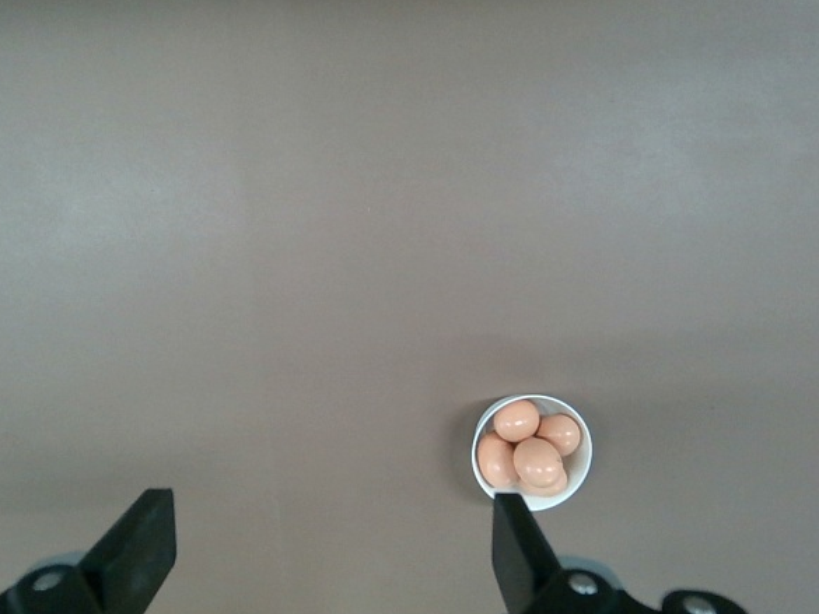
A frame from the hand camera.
how far do I still have to push forward to be even with the white bowl at column 577, row 465
Answer in millimeters. 359
how far do I still have to push forward to be even with the brown egg at column 559, row 430
Answer in millimeters. 356
Check: the brown egg at column 559, row 430 lies to the left of the end effector? No
In this wrist-cam shot, is the white bowl at column 577, row 465 on the left or the right side of the fingers? right
